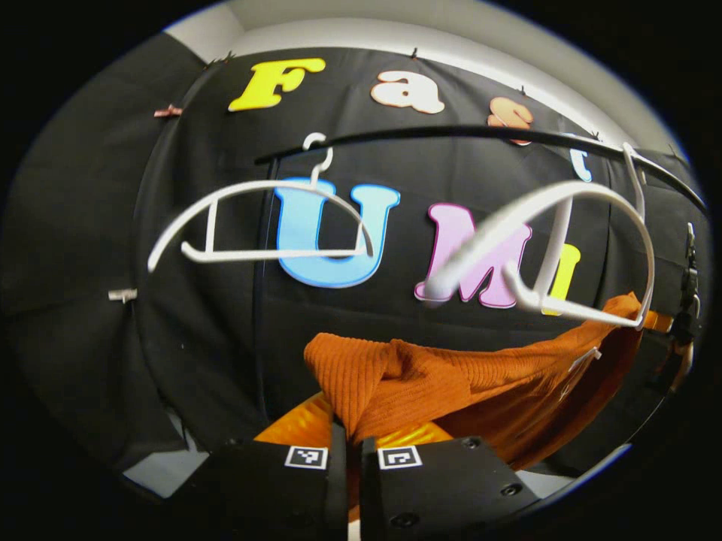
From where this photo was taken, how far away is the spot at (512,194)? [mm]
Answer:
608
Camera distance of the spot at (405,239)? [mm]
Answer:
615
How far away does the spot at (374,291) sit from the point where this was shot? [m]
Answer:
0.627
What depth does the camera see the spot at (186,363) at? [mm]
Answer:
634
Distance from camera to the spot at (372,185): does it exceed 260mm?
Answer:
Yes.
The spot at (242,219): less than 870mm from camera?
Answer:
Yes.
